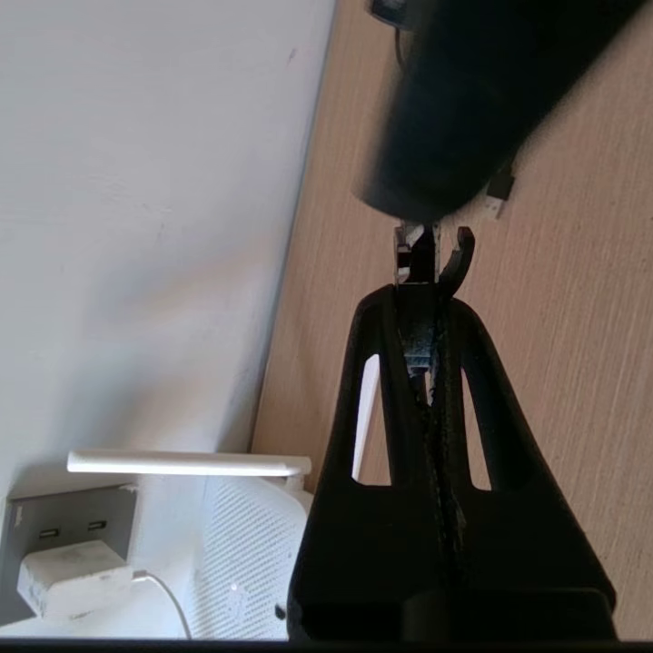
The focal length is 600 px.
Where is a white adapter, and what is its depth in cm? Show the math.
Location: (74, 579)
Opposite edges: (68, 546), (82, 614)
Span in pixels = √((82 - 68)² + (614 - 546)²) = 69 px
Actual span ≈ 4.7 cm
Distance = focal length · actual span / span in pixels = 600 · 4.7 / 69 = 40.9 cm
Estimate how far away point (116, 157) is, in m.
0.39
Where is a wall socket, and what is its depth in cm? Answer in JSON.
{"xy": [66, 519], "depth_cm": 41.0}
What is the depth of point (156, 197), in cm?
41.1
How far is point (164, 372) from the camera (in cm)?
44.2
